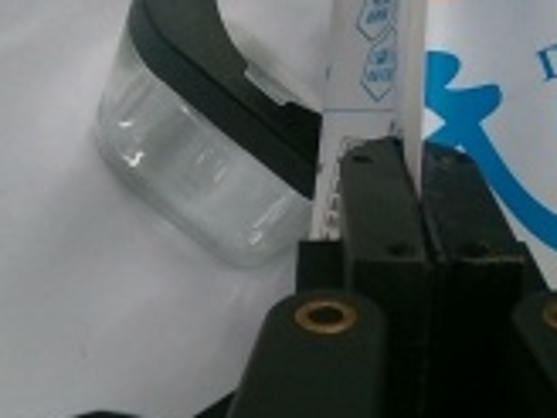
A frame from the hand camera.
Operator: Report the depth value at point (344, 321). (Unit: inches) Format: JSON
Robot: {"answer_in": 2.9}
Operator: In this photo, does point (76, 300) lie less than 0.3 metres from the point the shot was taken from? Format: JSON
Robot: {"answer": true}
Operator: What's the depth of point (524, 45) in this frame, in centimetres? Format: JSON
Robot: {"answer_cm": 13.1}
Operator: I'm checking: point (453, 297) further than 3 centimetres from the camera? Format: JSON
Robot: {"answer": true}
